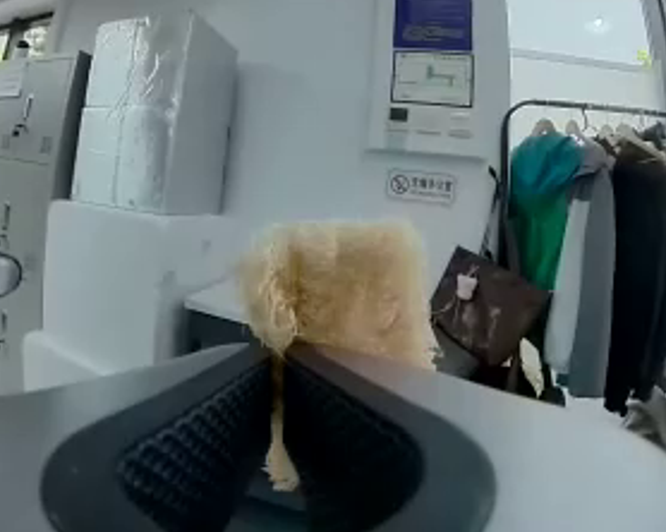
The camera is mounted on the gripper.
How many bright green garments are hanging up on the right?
One
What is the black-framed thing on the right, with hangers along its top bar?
A clothes rack
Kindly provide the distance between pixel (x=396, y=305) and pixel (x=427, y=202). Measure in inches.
49.0 inches
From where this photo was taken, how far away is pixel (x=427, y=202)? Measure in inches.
51.4 inches
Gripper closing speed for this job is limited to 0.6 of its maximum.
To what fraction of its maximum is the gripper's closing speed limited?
0.6 of maximum
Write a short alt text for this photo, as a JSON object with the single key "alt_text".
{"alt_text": "A gripper holding a fuzzy tan piece of material in a white room with stacked boxes, lockers and a clothes rack"}
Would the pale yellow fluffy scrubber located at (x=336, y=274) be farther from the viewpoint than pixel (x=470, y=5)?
no
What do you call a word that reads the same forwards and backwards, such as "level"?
A word that reads the same in both directions is called a palindrome.
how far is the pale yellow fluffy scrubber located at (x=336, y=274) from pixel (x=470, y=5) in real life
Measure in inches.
58.9 inches
